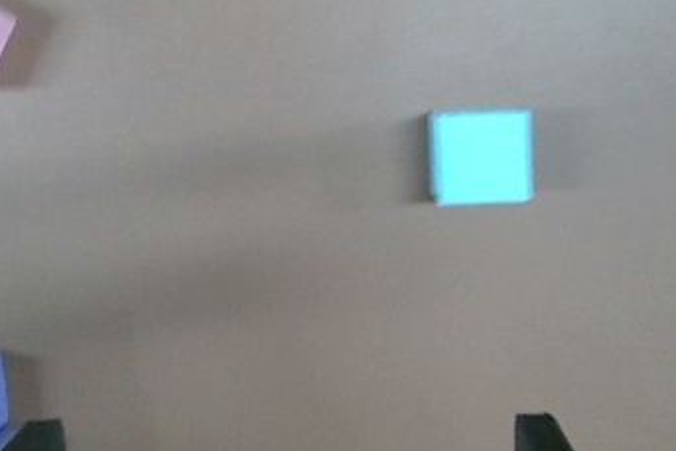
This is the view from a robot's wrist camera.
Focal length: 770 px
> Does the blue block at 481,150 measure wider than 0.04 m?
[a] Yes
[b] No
a
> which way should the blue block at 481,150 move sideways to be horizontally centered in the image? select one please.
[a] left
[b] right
a
